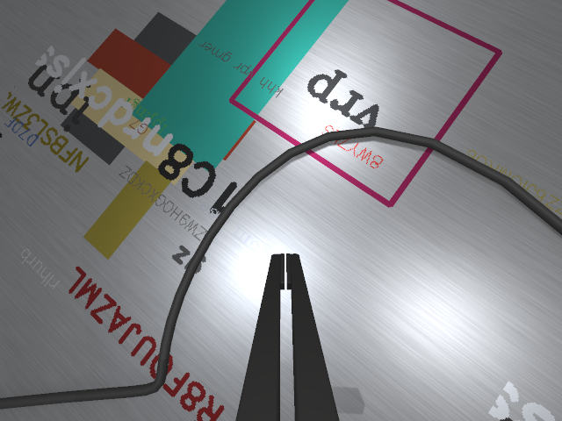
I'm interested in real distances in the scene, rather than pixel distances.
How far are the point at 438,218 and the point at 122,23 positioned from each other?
23.6cm

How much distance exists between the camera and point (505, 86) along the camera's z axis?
143 millimetres

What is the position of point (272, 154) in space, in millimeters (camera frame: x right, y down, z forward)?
(-5, -32, 151)

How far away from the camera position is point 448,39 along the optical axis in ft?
0.499

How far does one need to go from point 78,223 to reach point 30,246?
33 millimetres

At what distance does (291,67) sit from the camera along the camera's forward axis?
0.525 ft

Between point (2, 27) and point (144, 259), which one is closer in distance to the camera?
point (144, 259)

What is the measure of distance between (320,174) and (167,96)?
10.9cm

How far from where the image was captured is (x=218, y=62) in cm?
16.6

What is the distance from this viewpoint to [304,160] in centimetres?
14.8

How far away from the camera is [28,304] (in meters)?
0.151

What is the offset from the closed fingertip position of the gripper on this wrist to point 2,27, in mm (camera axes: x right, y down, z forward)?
(-205, -157, 57)

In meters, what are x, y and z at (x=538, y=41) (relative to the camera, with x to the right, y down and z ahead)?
(0.143, -0.094, 0.146)

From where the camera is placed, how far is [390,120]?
0.147 meters

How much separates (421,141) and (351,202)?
1.88 inches

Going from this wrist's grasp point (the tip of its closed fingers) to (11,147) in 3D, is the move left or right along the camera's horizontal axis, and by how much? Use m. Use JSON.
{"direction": "left", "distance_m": 0.178}

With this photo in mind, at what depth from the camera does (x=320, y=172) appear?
14.6cm

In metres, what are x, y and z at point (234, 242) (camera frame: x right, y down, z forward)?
(-0.026, 0.018, 0.144)

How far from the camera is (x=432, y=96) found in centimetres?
14.7

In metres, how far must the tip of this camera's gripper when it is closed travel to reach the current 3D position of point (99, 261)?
0.107

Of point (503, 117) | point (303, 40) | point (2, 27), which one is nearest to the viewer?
point (503, 117)

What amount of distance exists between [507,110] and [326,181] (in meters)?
0.103

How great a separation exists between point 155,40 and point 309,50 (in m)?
0.102

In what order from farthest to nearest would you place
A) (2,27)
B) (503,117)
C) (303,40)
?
(2,27)
(303,40)
(503,117)

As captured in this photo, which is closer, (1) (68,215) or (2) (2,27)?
(1) (68,215)
